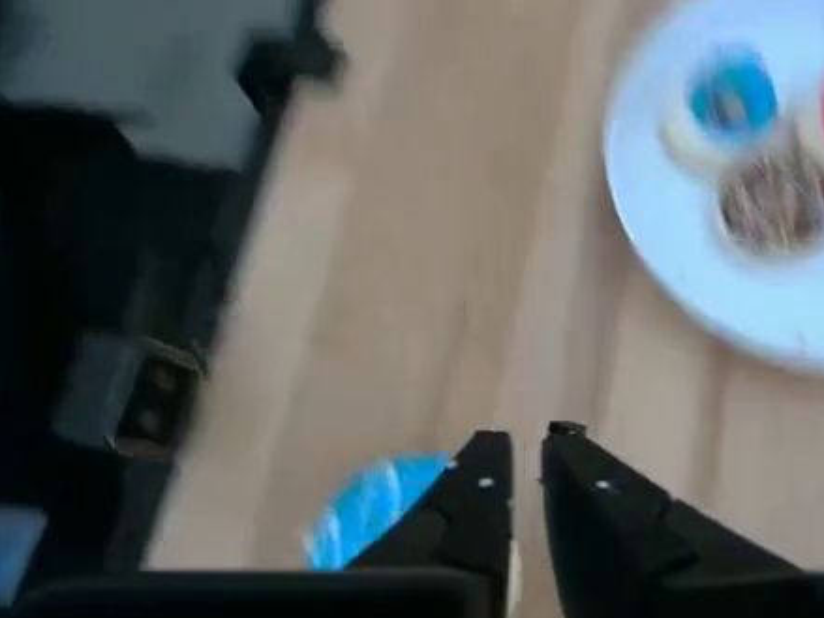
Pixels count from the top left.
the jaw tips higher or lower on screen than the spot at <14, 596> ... higher
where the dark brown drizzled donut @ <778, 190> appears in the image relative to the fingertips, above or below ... above
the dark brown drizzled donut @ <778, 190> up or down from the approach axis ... up
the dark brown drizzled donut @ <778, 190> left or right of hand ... right
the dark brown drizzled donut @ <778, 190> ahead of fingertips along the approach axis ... 6.5 inches
